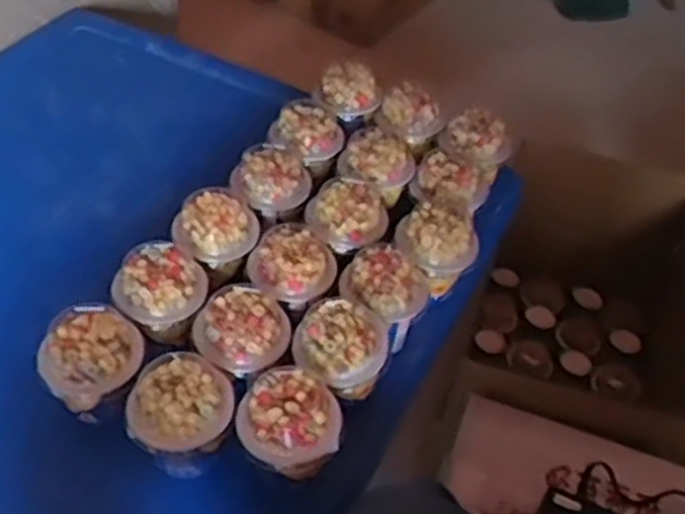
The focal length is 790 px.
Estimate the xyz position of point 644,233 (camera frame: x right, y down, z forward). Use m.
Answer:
(0.447, -0.035, 1.168)

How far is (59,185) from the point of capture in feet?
2.442

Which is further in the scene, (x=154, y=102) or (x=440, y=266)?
(x=154, y=102)

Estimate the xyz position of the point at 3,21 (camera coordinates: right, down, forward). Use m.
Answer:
(-0.385, -0.267, 0.908)

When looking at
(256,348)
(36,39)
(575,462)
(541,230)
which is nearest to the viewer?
(256,348)

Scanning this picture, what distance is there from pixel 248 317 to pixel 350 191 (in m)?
0.158

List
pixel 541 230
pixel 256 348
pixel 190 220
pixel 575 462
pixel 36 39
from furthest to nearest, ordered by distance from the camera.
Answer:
pixel 541 230 → pixel 36 39 → pixel 575 462 → pixel 190 220 → pixel 256 348

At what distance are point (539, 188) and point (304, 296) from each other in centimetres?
66.4

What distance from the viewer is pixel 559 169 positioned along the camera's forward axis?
1148 millimetres

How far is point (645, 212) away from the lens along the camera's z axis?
1.148 metres

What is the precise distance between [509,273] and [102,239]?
739 millimetres

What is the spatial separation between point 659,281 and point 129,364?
3.012 ft

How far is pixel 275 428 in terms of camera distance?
0.508 meters

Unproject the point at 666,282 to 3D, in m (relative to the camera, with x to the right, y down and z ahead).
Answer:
(0.495, 0.039, 1.205)

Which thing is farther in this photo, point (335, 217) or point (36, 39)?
point (36, 39)

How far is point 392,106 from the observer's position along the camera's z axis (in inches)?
30.12

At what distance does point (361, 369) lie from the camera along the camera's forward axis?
561 millimetres

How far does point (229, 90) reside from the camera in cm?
89.1

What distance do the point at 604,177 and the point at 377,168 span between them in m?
0.561

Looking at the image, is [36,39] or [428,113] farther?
[36,39]

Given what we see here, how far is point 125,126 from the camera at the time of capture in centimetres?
83.6

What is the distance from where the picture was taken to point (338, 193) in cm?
66.4

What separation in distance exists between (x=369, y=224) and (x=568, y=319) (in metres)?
0.652
